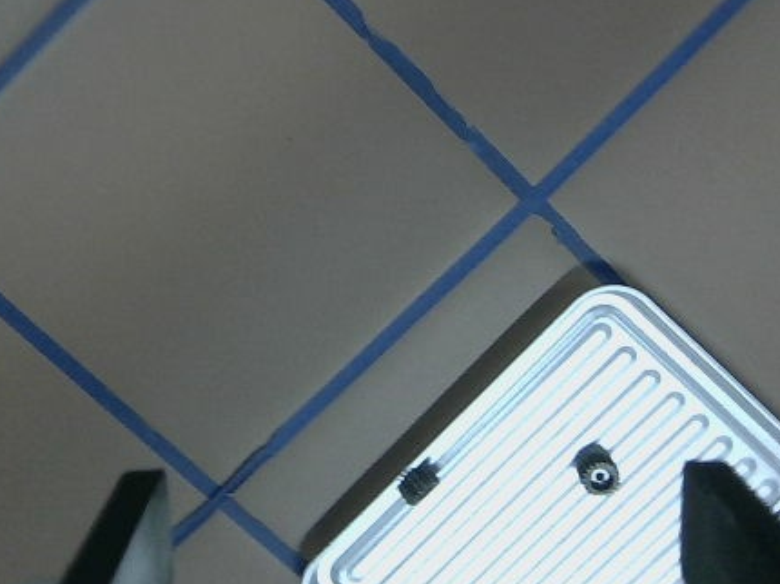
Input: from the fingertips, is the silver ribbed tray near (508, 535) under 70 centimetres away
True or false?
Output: true
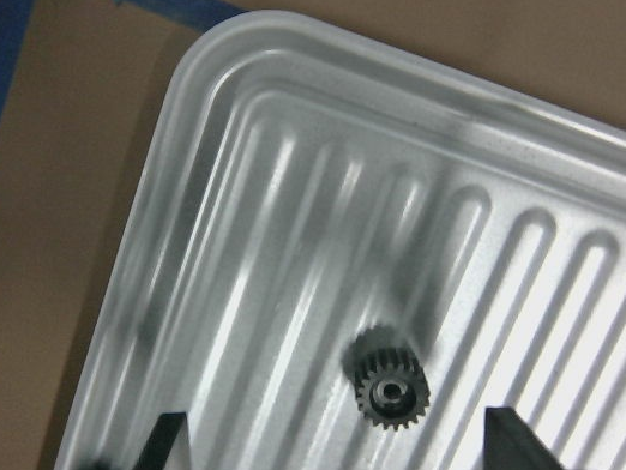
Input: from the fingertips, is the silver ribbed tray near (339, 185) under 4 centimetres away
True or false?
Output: false
